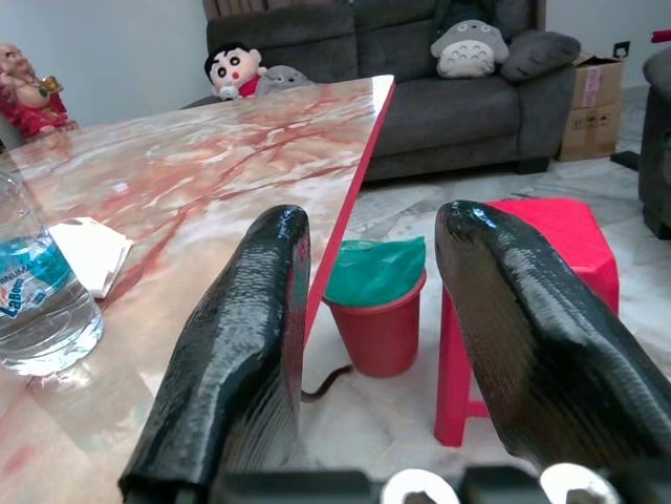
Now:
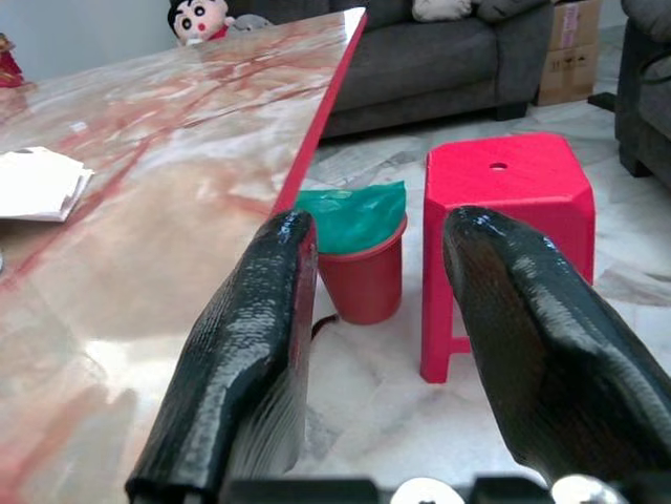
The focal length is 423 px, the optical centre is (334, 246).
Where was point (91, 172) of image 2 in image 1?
[131, 242]
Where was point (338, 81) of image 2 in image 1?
[367, 156]
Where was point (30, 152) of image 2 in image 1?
[80, 223]
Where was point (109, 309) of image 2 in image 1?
[147, 405]
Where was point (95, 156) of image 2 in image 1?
[135, 224]
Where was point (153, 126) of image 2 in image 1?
[190, 194]
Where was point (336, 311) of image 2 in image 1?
[350, 362]
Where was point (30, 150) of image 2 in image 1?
[80, 221]
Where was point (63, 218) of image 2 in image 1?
[104, 295]
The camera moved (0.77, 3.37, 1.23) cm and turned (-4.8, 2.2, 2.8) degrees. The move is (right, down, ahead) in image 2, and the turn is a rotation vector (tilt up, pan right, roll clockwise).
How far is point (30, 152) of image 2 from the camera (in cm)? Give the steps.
Same point in image 1: (80, 223)
Lens distortion: small
With the camera's turn undone = (80, 223) rotated by (4.8, -2.2, -2.8) degrees = (54, 200)
Parallax in y = 200 - 152 = 48 px
Pixels from centre = 200 - 246 = -46 px
Depth = (focal length * move down - pixels from centre * move ahead) / parallax = (423 * 3.37 - (-46) * 1.23) / 48 = (1425.51 - (-56.58)) / 48 = 1482.09 / 48 = 30.9 cm
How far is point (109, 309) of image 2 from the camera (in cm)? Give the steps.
Same point in image 1: (147, 405)
Lens distortion: small
With the camera's turn undone = (147, 405) rotated by (4.8, -2.2, -2.8) degrees = (140, 377)
Parallax in y = 377 - 309 = 68 px
Pixels from centre = 377 - 246 = 131 px
Depth = (focal length * move down - pixels from centre * move ahead) / parallax = (423 * 3.37 - 131 * 1.23) / 68 = (1425.51 - 161.13) / 68 = 1264.38 / 68 = 18.6 cm
